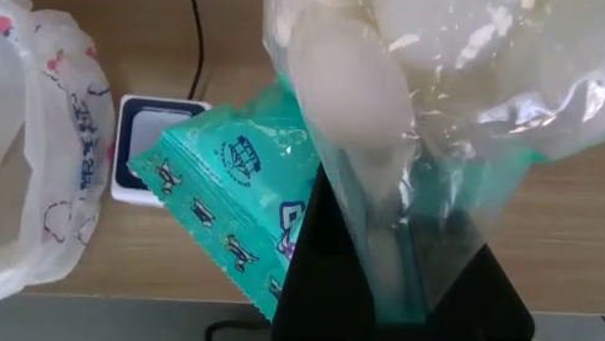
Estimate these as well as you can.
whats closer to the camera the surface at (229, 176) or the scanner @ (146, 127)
The surface at (229, 176)
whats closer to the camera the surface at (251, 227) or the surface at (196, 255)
The surface at (251, 227)
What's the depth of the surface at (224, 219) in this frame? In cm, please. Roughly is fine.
14 cm
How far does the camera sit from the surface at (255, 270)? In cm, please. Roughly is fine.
13 cm
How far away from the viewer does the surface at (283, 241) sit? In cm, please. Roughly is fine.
13 cm
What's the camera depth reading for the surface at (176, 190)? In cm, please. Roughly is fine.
14 cm
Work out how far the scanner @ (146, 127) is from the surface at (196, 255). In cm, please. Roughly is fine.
14 cm
